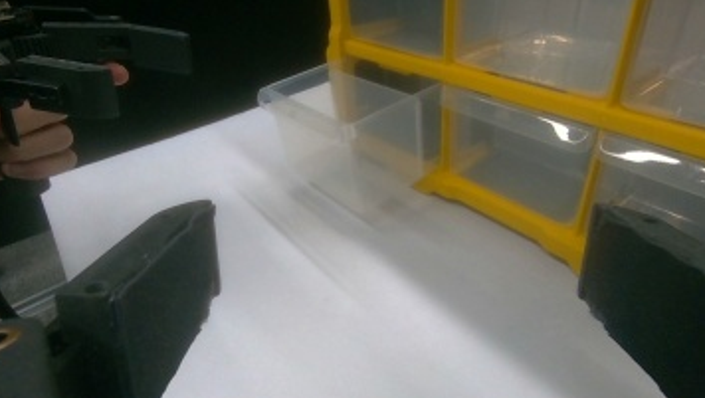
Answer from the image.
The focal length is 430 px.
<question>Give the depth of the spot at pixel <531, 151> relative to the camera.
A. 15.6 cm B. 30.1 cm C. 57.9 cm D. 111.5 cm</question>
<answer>B</answer>
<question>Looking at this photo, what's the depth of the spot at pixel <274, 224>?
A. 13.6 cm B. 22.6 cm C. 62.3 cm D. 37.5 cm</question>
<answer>D</answer>
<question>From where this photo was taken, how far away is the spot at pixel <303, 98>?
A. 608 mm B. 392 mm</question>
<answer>B</answer>
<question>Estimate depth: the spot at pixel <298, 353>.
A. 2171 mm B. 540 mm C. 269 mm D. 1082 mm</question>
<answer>C</answer>
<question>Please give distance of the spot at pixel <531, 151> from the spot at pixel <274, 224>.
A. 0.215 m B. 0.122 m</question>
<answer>A</answer>
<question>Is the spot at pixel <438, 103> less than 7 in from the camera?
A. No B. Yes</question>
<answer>A</answer>
